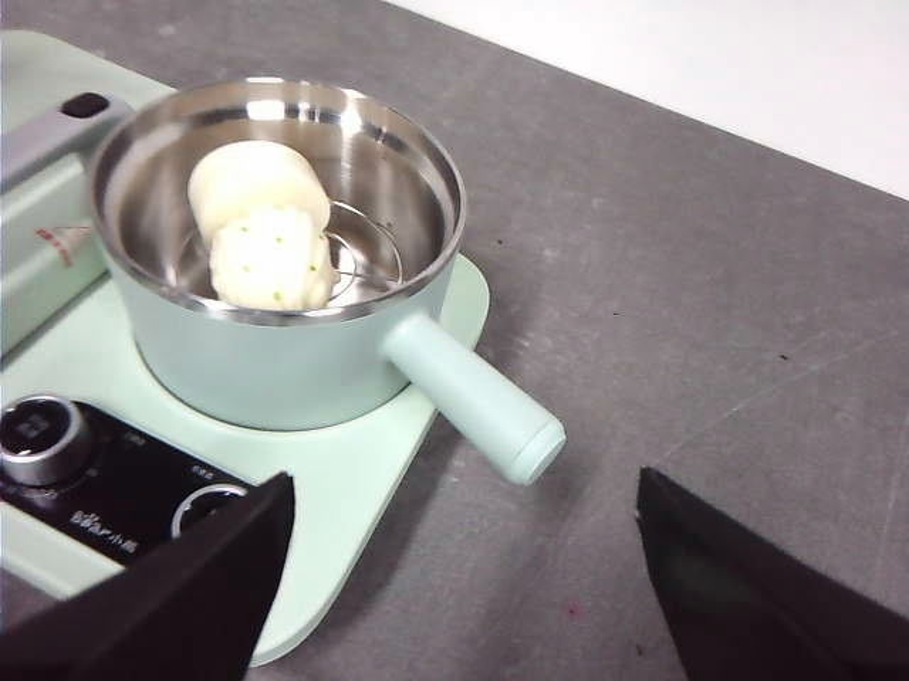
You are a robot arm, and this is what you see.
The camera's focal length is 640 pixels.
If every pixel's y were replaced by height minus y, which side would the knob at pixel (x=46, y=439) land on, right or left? Left.
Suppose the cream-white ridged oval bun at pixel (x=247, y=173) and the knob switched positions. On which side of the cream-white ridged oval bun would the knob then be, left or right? Right.
